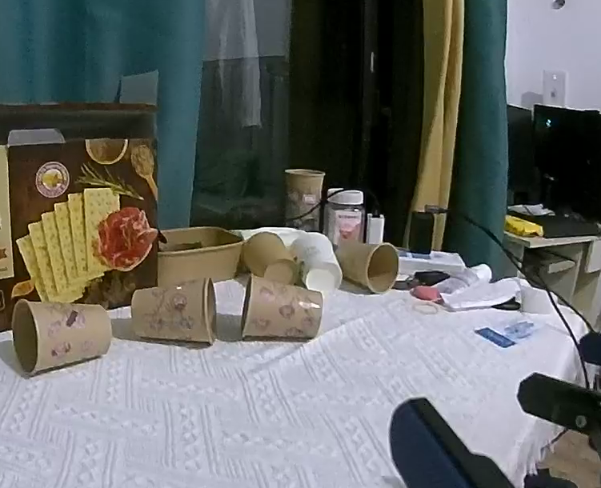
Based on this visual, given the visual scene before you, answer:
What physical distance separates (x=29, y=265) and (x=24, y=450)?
25.4cm

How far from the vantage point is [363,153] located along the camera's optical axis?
1.396 meters

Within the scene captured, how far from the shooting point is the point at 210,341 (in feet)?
1.680

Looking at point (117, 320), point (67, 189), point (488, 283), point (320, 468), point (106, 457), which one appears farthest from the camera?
point (488, 283)

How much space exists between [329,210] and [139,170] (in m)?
0.403

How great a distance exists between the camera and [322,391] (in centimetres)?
45.4

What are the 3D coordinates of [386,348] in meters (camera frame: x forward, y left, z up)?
(0.556, -0.102, -0.118)

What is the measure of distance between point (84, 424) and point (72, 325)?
0.107 metres

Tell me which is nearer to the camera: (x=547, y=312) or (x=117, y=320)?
(x=117, y=320)

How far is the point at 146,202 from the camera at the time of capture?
23.45 inches

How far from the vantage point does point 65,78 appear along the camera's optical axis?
2.014 feet

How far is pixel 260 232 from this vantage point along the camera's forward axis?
2.513 ft

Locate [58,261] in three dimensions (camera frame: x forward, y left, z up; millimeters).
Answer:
(519, 278, -19)

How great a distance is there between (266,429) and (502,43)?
1269 mm

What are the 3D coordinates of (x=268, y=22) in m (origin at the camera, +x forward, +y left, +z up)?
(1.517, 0.076, 0.729)

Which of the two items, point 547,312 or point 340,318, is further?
point 547,312

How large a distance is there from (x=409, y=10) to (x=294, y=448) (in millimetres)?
1270

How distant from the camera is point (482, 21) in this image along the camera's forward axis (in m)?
1.193

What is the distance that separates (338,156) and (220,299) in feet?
2.957

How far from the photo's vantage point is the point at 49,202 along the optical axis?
0.496 meters

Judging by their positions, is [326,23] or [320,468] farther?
[326,23]

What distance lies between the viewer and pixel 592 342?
10.29 inches

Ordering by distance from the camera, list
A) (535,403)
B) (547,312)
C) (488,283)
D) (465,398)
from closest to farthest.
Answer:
(535,403) → (465,398) → (547,312) → (488,283)
